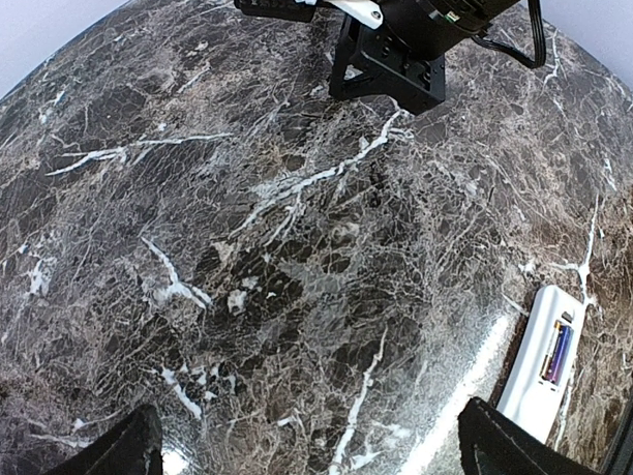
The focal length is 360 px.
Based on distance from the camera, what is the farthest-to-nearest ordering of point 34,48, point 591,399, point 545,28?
point 545,28, point 34,48, point 591,399

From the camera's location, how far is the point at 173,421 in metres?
0.19

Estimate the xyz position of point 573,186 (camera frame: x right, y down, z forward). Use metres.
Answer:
(0.256, -0.050, 0.287)

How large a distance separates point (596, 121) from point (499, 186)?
22.9 centimetres

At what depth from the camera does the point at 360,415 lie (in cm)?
20.1

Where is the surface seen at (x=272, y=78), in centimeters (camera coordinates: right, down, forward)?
(-3.9, -14.4, 29.7)

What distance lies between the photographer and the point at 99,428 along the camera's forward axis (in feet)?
0.59

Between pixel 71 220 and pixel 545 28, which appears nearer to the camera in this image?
pixel 71 220

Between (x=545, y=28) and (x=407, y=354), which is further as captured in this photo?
(x=545, y=28)

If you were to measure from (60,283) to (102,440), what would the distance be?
7.89 inches

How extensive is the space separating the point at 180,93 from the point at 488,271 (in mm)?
295

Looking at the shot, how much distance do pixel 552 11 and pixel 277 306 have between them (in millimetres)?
642

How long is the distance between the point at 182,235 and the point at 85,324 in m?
0.10

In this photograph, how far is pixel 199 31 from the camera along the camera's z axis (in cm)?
31.8

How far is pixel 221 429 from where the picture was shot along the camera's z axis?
0.19m

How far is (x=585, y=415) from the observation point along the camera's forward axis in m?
0.21

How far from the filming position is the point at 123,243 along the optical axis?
0.23 metres

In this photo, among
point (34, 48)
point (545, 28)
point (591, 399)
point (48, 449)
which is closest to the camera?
point (48, 449)

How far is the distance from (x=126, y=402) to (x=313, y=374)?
0.12 meters

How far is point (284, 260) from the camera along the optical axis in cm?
23.5

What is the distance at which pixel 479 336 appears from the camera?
0.742 ft

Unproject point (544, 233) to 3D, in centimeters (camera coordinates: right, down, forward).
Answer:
(19.6, -0.4, 26.3)

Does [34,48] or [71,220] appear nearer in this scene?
[71,220]
